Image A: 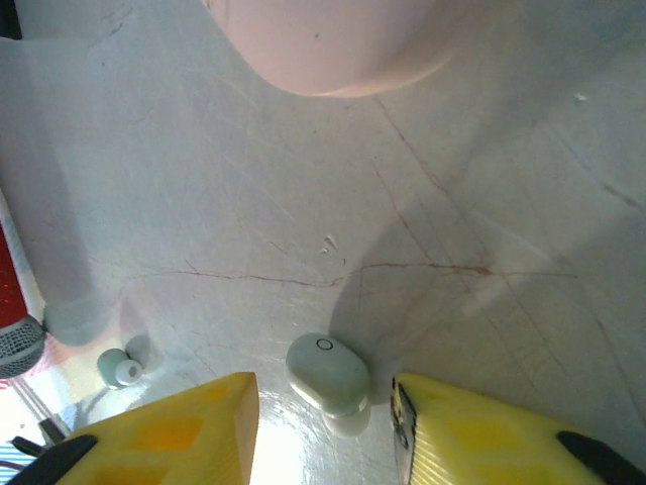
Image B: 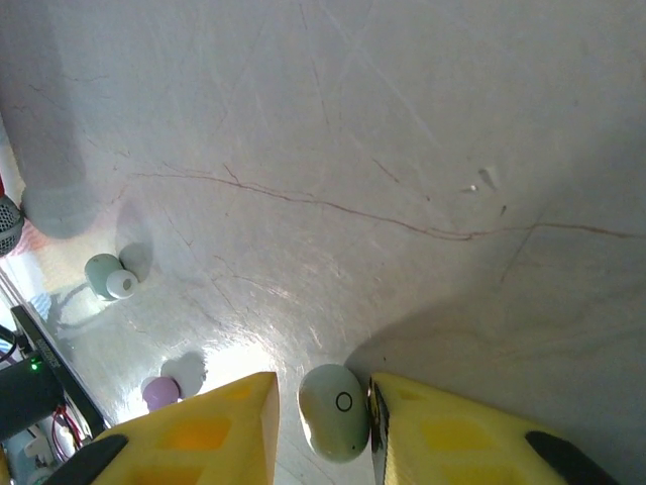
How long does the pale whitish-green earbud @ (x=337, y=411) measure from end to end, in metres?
0.022
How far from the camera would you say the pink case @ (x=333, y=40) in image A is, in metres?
0.050
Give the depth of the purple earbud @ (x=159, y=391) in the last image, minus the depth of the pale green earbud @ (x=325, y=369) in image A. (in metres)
0.084
